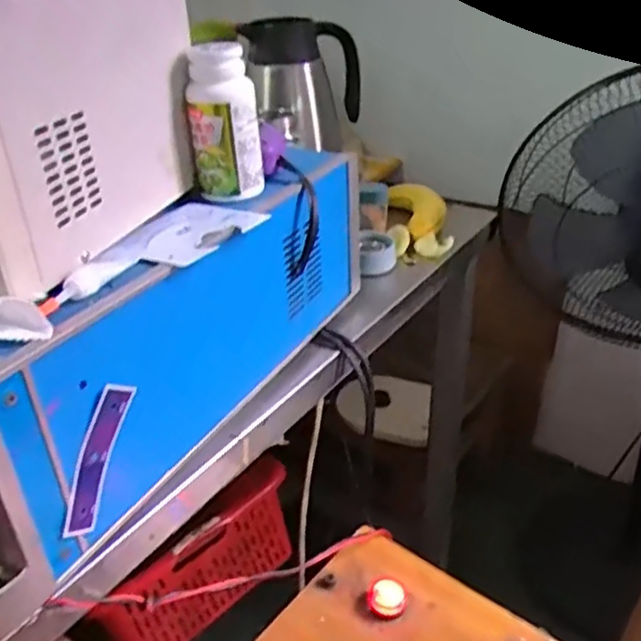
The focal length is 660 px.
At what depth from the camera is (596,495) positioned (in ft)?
4.841

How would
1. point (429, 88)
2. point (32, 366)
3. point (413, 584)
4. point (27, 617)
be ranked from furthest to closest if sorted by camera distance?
1. point (429, 88)
2. point (413, 584)
3. point (27, 617)
4. point (32, 366)

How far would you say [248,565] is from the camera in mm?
1021

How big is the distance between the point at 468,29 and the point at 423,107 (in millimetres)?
168

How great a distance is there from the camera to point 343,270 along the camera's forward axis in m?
0.636

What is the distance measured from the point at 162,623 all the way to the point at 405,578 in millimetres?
576

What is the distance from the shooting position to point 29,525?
0.343 meters

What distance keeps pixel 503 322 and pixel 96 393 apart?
3.585ft

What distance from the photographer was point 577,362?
1.402 meters

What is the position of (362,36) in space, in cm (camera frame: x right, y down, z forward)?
(7.8, -52.5, 121.9)

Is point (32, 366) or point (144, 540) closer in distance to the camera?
point (32, 366)

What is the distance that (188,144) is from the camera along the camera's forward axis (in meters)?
0.501

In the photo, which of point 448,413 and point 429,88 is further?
point 429,88

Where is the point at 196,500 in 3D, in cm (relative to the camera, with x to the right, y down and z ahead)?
(-8.9, 12.8, 47.0)

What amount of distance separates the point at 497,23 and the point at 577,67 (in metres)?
0.207

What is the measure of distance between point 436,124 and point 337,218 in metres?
0.894

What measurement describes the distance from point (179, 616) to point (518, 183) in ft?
2.546

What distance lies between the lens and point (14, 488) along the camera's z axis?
1.080ft

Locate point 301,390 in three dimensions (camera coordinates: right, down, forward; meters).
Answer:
(-0.016, 0.059, 0.558)

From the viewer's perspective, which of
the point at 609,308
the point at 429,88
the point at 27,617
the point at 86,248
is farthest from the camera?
the point at 429,88

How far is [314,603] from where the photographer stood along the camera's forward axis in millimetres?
504

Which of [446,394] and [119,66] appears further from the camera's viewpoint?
[446,394]

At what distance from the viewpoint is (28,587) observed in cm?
35.2
